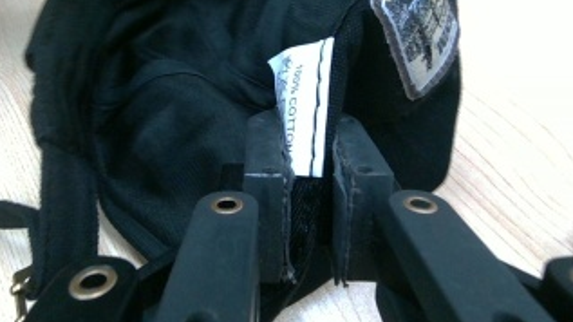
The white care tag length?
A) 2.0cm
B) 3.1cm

B

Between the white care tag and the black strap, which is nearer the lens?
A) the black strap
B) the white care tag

B

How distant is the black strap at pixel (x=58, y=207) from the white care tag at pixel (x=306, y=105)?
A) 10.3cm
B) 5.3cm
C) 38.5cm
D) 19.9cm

A

